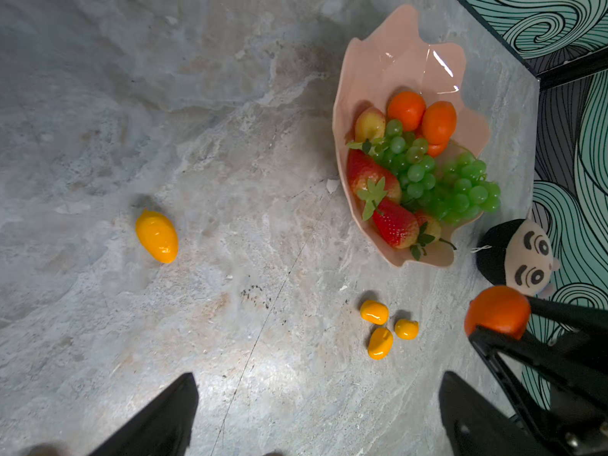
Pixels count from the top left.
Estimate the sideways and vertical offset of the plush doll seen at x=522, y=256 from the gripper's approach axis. 31.2 centimeters to the right, 11.7 centimeters down.
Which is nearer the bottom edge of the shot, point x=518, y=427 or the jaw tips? Point x=518, y=427.
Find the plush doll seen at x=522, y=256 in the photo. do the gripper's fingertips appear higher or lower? Lower.
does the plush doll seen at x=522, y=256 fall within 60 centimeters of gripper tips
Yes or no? Yes.
